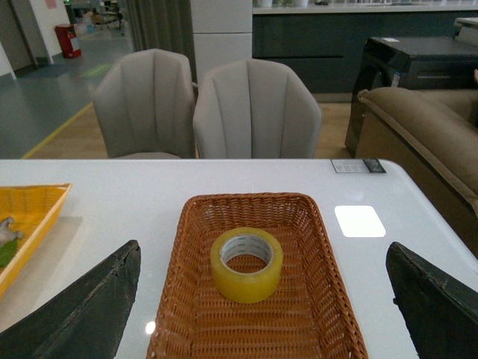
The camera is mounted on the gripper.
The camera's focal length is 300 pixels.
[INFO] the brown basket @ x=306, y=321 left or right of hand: right
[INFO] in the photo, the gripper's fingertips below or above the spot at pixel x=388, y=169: below
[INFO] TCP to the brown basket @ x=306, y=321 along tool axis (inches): 8
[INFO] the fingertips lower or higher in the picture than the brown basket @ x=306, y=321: higher
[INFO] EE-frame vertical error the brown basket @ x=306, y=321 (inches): 12 down
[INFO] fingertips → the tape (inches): 14
